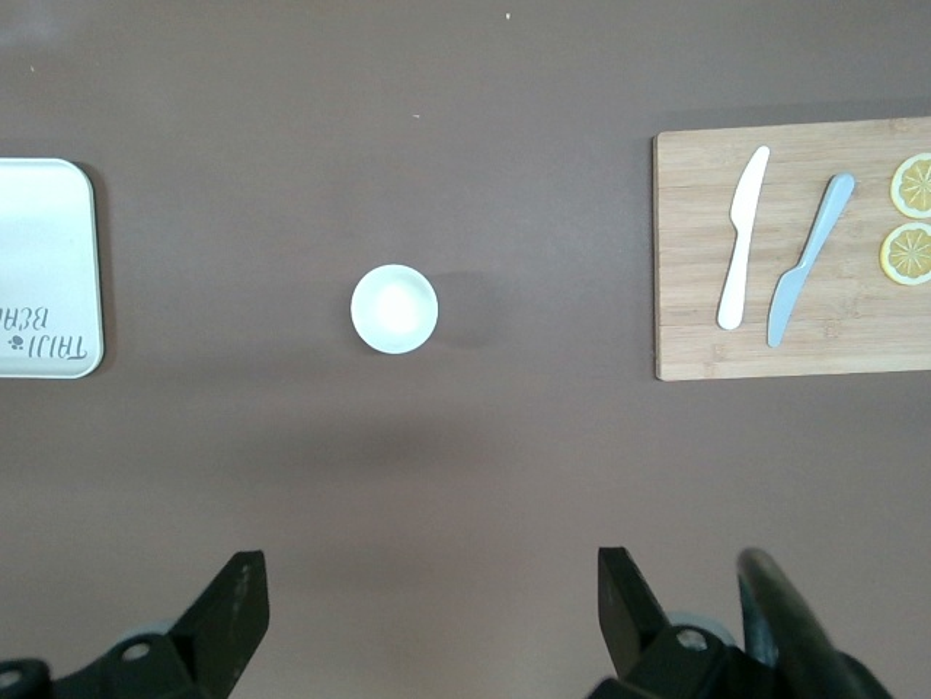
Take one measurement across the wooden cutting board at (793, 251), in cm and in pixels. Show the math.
True size ≈ 23.8 cm
Opposite edges: (788, 126), (798, 373)
Size in pixels = √((798 - 788)² + (373 - 126)²) = 247 px
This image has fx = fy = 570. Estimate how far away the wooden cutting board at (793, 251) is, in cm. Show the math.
Depth = focal length · true size / size in pixels = 570 · 23.8 / 247 = 54.9 cm
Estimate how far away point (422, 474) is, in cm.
58.9
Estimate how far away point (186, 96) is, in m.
0.551
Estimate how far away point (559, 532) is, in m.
0.592
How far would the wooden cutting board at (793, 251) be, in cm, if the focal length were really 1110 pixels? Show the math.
Depth = focal length · true size / size in pixels = 1110 · 23.8 / 247 = 107.0 cm
